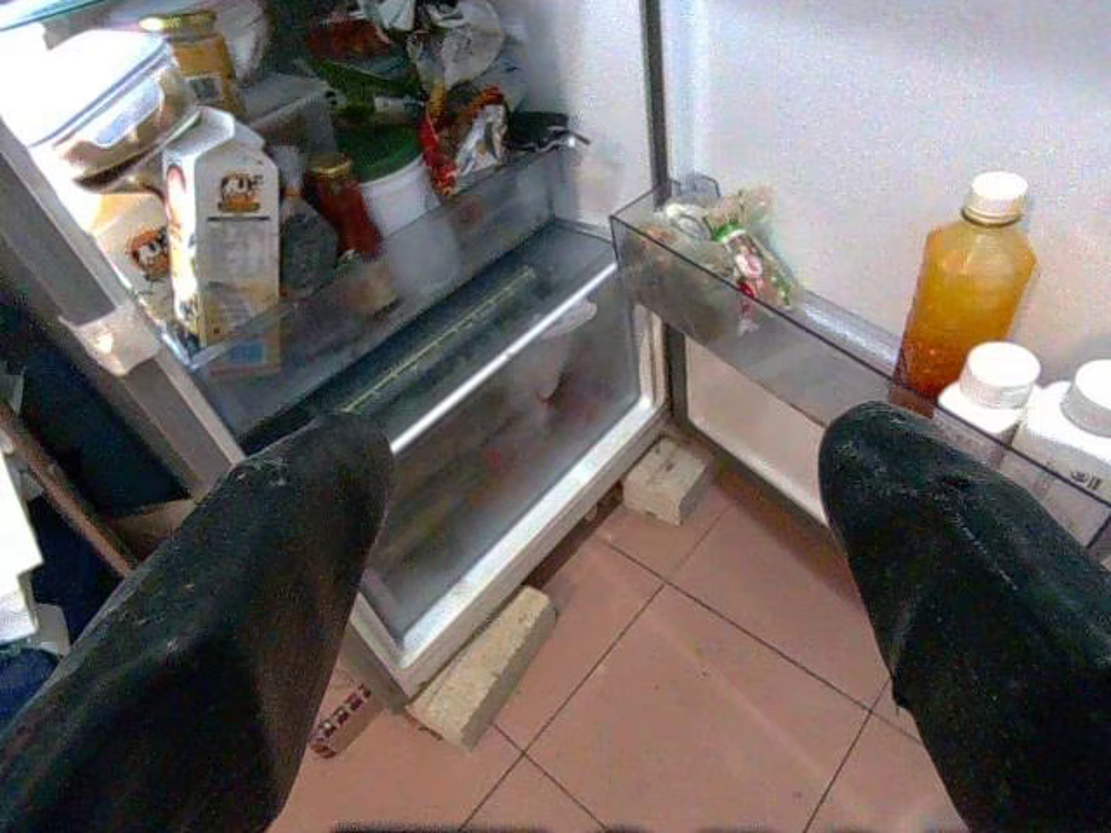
Prompt: Can u tell how long the orange juice bottle seen at [978, 261] is
Response: 6.0 inches

Prompt: What's the orange juice bottle seen at [978, 261]'s width?
Response: 2.4 inches

Prompt: Now find how far the orange juice bottle seen at [978, 261] is from the white cap seen at [1000, 372].
Response: 2.7 inches

Prompt: the depth at the white cap seen at [1000, 372]?
Response: 16.3 inches

Prompt: Give me the range from the camera to the orange juice bottle seen at [978, 261].
Response: 16.7 inches

